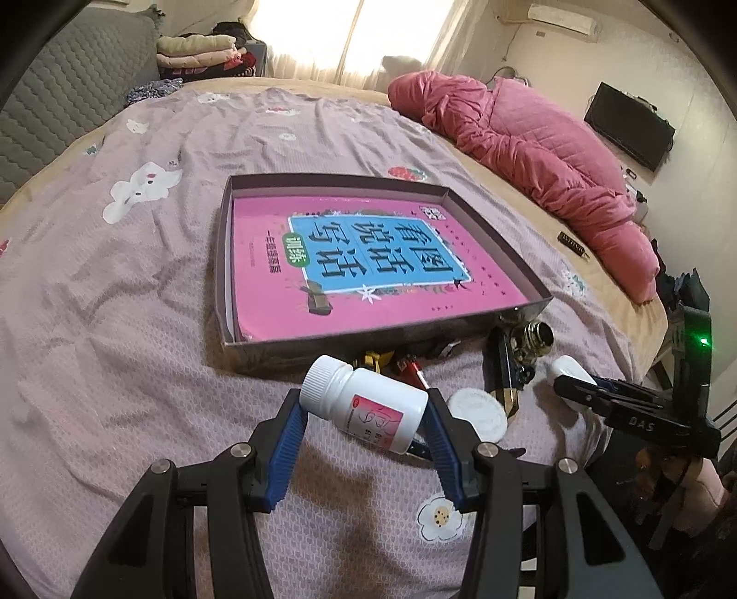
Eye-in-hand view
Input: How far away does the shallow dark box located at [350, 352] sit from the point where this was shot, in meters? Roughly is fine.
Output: 0.18m
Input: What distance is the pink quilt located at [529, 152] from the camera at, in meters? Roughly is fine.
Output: 0.62m
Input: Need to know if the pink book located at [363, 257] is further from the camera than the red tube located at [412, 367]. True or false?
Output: true
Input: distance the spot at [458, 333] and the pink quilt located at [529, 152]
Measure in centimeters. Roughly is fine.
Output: 78cm
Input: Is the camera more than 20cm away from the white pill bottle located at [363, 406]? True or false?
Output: false
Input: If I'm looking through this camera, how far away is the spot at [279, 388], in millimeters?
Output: 159mm
